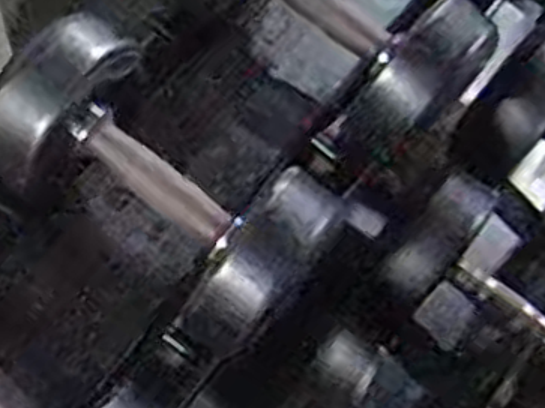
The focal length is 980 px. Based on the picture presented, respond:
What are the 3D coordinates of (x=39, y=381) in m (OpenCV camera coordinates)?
(-0.170, 0.130, 0.702)

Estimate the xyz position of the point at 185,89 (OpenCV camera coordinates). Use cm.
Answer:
(-6.8, -8.9, 75.6)

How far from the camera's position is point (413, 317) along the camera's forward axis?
102.4 centimetres

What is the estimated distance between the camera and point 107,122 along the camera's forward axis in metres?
0.718

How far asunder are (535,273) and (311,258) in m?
0.581

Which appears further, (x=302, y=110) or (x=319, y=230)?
(x=302, y=110)

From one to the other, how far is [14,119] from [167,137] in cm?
12.5

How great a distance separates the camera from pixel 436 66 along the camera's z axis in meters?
0.777

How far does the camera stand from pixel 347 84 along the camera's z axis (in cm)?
84.1

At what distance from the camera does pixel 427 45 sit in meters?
0.769

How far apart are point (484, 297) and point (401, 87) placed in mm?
321

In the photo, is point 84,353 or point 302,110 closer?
point 84,353

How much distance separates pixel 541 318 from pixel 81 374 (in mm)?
507

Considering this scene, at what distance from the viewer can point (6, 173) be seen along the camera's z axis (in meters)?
0.693

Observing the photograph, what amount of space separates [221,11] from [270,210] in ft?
0.814

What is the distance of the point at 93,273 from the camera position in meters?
0.725

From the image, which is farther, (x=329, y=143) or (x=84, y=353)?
(x=329, y=143)

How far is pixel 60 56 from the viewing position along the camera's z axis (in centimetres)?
68.6

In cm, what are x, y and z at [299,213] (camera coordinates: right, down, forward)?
(1.8, 0.7, 66.4)

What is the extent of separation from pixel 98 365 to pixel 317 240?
0.194 meters

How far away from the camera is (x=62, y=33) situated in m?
0.682
